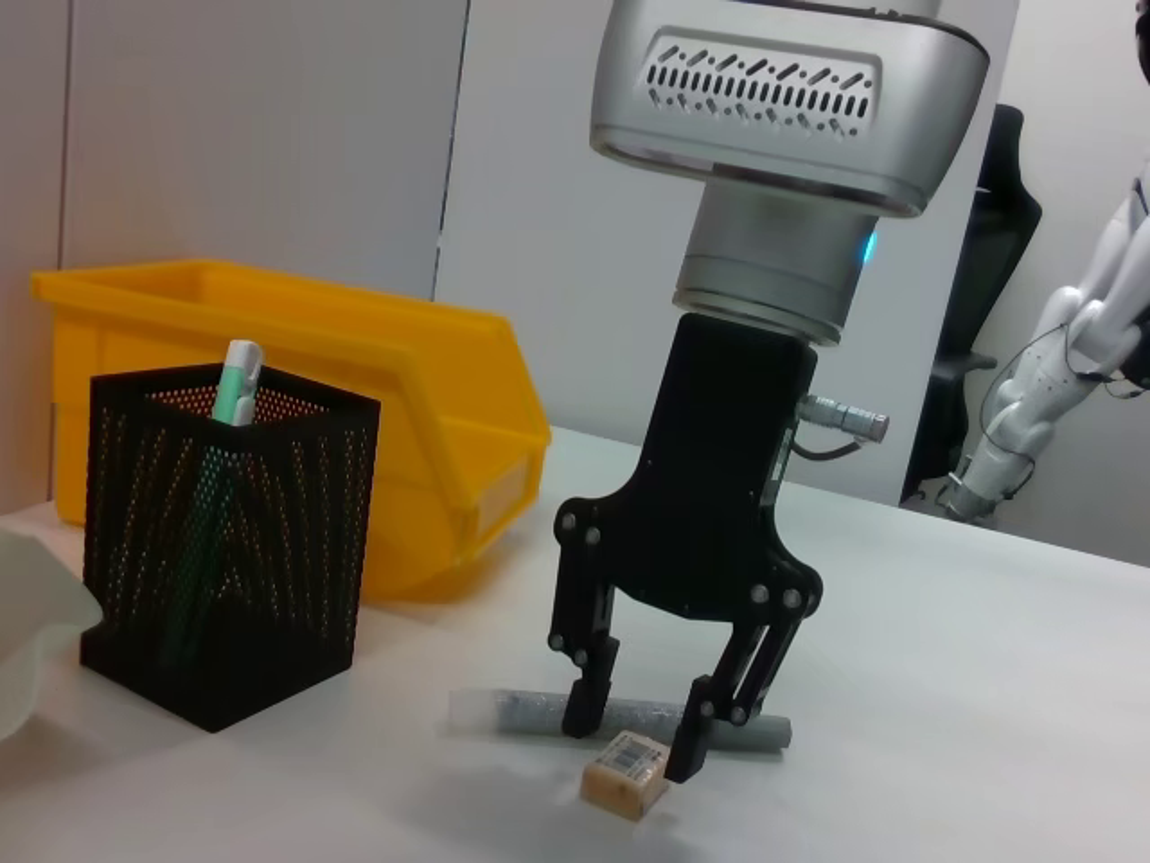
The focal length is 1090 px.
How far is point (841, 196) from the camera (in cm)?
27.4
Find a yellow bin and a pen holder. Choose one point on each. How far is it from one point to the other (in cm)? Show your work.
Yellow bin: at (464, 432), depth: about 59.2 cm
Pen holder: at (225, 540), depth: about 36.0 cm
Gap in the image plane: about 6.7 cm
Depth gap = 59.2 - 36.0 = 23.2 cm
Total distance = sqrt(gap in the image plane^2 + depth gap^2) = sqrt(6.7^2 + 23.2^2) = 24.1 cm
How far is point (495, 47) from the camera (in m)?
0.855
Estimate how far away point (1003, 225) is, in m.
2.337
